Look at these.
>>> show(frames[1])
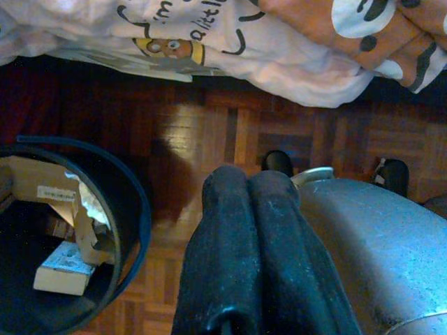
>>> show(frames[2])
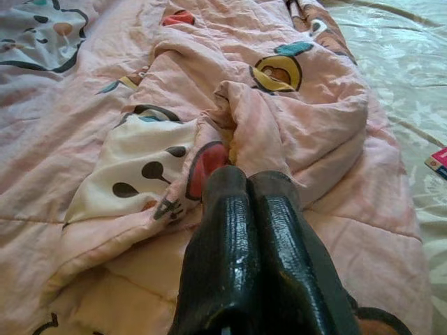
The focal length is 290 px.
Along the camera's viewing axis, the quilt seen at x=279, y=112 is 267 mm out.
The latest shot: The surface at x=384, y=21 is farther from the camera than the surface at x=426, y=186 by 319 mm.
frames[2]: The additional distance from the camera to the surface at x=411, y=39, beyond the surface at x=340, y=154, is 329 mm.
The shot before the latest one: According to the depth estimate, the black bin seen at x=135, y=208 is 484 mm from the camera.
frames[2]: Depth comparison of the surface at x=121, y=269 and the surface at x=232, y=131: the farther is the surface at x=232, y=131.
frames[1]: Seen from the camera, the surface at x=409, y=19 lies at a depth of 209 mm.
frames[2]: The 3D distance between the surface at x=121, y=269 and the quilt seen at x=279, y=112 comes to 191 mm.
